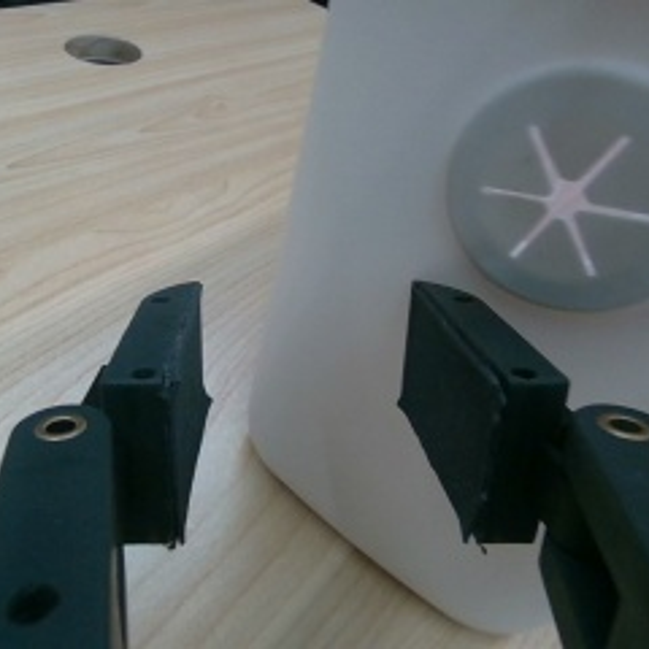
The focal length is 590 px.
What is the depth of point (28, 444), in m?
0.069
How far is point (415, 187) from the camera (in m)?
0.124
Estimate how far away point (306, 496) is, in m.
0.170
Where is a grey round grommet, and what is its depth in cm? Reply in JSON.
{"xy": [582, 196], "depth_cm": 11.2}
